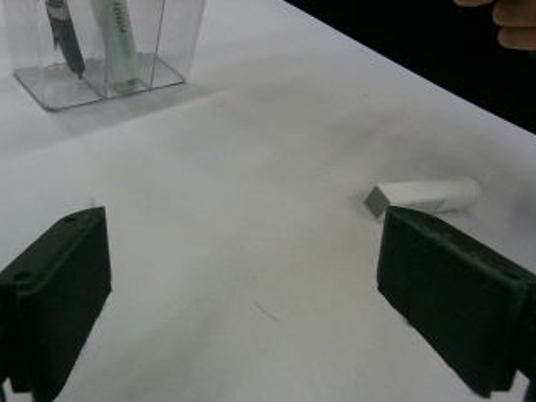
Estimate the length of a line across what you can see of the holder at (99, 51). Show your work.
True size: about 13.1 cm
Opposite edges: (10, 54), (191, 54)
Apparent size = 191 - 10 = 181 px
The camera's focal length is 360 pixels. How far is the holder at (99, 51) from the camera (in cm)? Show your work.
Depth = focal length * true size / apparent size = 360 * 13.1 / 181 = 26.1 cm
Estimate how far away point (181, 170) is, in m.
0.237
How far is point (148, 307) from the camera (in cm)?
16.4
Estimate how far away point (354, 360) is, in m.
0.172
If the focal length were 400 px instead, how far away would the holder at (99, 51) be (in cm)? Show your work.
Depth = focal length * true size / apparent size = 400 * 13.1 / 181 = 29.0 cm
